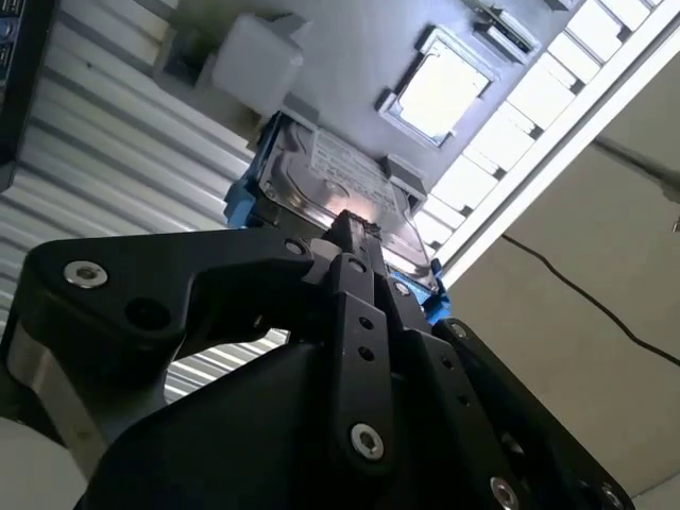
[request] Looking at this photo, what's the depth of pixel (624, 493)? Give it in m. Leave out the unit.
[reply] 0.08
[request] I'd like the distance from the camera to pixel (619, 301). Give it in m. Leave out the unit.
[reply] 1.37
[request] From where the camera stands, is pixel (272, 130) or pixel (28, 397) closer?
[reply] pixel (28, 397)
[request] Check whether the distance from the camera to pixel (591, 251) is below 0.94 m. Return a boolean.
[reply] False
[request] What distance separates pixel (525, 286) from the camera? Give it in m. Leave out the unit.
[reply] 1.34
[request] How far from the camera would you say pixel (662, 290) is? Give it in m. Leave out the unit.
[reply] 1.35
